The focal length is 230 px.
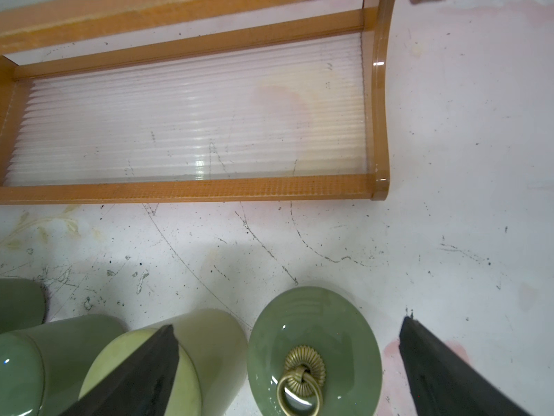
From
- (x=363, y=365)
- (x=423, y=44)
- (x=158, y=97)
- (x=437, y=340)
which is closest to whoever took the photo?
(x=437, y=340)

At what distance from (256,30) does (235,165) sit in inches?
5.88

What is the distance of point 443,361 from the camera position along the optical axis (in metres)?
0.069

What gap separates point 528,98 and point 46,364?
443 mm

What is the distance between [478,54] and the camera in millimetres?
221

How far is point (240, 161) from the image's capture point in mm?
254

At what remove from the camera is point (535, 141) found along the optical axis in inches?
7.62

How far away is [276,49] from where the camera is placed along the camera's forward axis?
272 mm

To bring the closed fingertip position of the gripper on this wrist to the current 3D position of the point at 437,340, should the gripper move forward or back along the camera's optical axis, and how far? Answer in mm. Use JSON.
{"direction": "back", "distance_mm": 19}

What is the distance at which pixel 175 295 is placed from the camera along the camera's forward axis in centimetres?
24.1

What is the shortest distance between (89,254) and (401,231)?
0.333 m

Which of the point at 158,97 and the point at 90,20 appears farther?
the point at 158,97

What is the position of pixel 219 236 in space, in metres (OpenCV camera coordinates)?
(-0.059, 0.027, 0.243)

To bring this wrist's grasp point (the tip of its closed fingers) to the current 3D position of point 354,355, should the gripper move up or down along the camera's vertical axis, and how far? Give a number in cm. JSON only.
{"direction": "down", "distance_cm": 3.2}

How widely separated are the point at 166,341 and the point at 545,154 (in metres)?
0.306

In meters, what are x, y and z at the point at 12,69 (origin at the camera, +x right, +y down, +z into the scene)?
(-0.367, -0.179, 0.336)

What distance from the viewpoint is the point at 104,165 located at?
295 mm

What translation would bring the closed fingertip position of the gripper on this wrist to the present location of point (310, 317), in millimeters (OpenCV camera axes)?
(16, 13, 45)

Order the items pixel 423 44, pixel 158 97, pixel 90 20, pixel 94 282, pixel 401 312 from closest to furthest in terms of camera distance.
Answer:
1. pixel 90 20
2. pixel 401 312
3. pixel 423 44
4. pixel 94 282
5. pixel 158 97

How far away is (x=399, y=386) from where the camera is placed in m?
0.182

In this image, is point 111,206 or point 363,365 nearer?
point 363,365

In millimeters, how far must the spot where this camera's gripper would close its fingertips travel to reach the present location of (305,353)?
42

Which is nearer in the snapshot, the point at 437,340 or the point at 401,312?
the point at 437,340

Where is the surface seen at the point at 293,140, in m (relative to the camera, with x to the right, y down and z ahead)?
(0.018, -0.067, 0.245)

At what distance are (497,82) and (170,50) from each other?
35.7cm

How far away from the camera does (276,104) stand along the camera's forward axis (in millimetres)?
259

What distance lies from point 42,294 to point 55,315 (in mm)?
31
